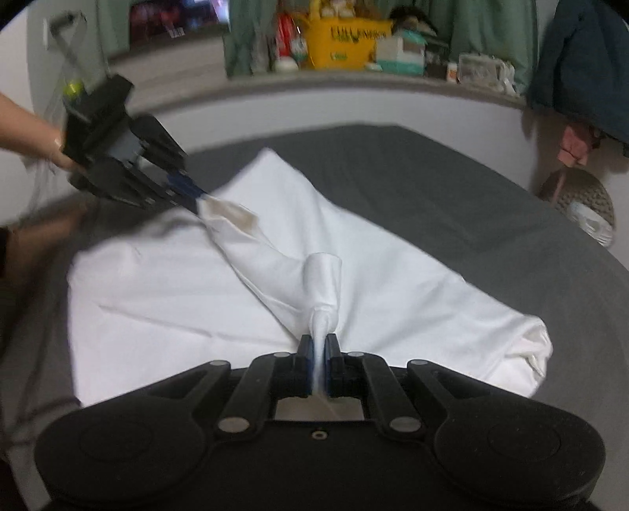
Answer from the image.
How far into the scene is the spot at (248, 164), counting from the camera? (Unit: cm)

About 53.3 cm

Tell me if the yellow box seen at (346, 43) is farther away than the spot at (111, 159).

Yes

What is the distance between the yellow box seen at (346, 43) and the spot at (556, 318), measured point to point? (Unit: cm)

About 114.8 cm

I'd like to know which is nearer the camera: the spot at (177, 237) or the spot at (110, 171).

The spot at (110, 171)

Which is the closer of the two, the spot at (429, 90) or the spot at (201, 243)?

The spot at (201, 243)

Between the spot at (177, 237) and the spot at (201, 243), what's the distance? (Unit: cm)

About 4.7 cm

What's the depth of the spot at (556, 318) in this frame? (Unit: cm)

About 23.8 cm

